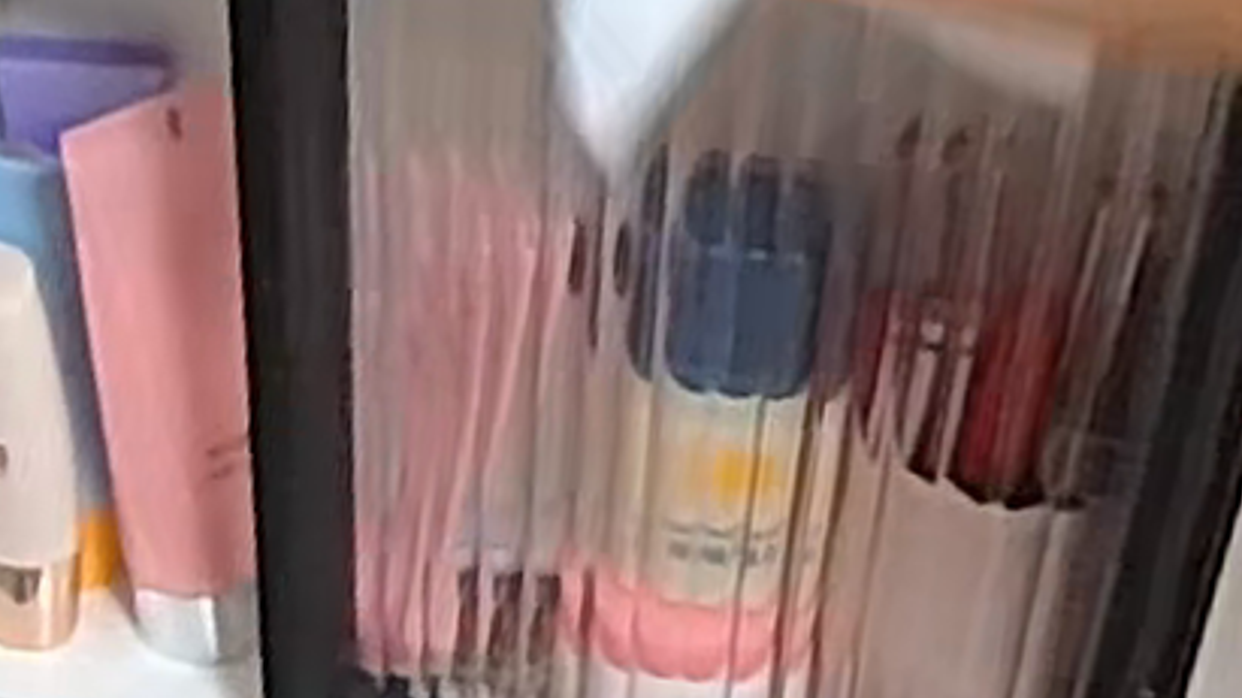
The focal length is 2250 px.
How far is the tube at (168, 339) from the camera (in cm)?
54.2
